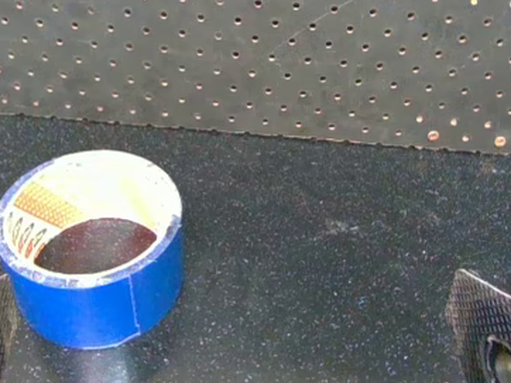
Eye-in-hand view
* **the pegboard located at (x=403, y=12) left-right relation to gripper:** right
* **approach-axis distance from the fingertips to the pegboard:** 0.241 meters
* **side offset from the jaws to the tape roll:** left 0.071 meters
